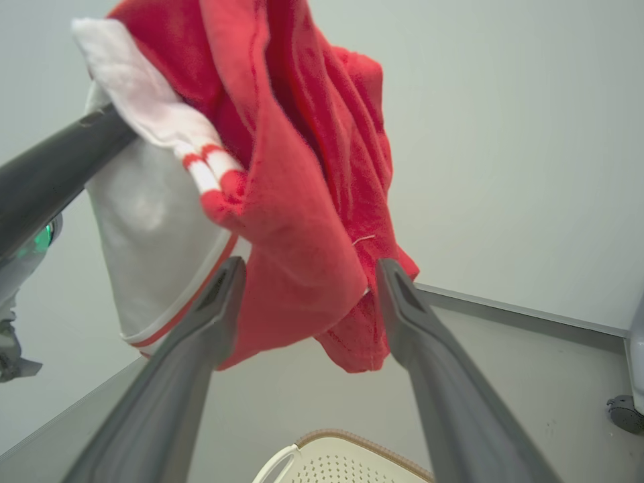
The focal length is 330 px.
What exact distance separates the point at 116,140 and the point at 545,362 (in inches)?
35.45

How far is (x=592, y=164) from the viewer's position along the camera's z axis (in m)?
0.618

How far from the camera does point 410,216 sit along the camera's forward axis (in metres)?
0.854

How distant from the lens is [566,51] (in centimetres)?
56.8

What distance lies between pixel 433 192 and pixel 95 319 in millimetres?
809

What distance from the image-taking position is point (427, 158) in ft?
2.526

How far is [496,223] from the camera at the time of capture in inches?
29.63

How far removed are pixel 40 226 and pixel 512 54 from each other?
0.748m

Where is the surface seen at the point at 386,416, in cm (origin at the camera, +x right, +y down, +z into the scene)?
(12.9, 35.4, 66.9)

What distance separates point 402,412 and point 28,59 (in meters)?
0.949

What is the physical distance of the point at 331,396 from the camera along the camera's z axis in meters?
0.724

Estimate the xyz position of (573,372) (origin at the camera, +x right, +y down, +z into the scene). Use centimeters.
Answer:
(53.1, 27.8, 71.6)

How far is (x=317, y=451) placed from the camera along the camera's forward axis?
0.500 metres

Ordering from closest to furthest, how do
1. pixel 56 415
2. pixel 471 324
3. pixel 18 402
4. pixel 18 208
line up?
1. pixel 18 208
2. pixel 18 402
3. pixel 56 415
4. pixel 471 324

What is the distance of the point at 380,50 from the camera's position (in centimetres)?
71.9

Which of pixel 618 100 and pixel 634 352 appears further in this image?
pixel 634 352

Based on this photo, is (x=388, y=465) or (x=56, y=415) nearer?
(x=388, y=465)

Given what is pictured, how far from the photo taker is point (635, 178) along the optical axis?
23.34 inches

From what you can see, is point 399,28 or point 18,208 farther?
point 399,28

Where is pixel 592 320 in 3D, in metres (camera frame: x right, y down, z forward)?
(0.579, 0.171, 0.730)

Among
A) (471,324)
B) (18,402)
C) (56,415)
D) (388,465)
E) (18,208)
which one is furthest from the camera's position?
(471,324)

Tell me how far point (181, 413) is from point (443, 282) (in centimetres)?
89.6

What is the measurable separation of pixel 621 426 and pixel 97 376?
40.76 inches
